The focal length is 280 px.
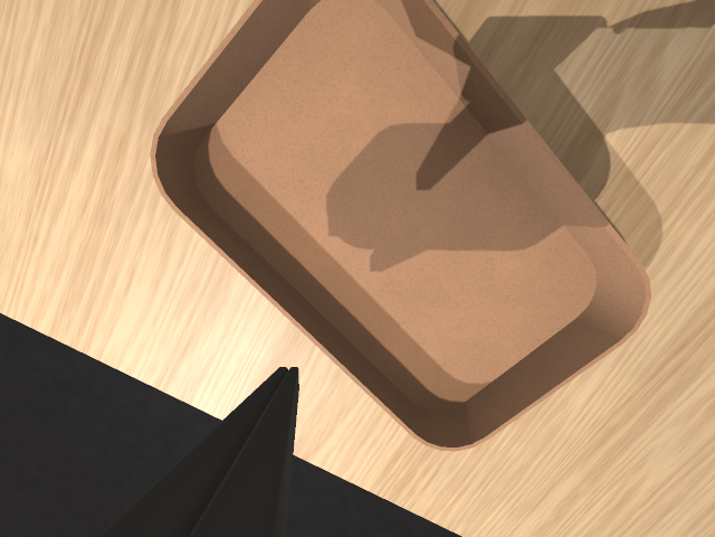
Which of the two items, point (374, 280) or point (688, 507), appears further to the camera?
point (688, 507)

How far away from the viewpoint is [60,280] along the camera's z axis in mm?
201

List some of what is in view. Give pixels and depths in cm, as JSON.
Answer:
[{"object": "tray", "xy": [398, 212], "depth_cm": 17.9}]

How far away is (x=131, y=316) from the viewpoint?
0.205 m

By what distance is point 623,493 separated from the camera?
0.727 ft

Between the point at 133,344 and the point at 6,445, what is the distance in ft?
6.775

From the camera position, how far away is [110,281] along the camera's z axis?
20.0cm

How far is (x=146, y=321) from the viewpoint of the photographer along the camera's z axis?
20.6 centimetres

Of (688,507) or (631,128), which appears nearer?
(631,128)

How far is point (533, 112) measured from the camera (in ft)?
0.549

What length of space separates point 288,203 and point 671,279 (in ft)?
0.831

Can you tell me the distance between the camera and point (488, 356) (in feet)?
0.649

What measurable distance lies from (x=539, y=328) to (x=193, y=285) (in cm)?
23.9

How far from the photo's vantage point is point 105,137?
17.9 centimetres

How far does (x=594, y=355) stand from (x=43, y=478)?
2304 mm

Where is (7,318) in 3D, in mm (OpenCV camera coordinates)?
(-1500, 213, 1215)

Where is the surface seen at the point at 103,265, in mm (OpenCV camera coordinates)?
(-177, -2, 198)

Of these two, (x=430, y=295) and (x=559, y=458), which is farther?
(x=559, y=458)
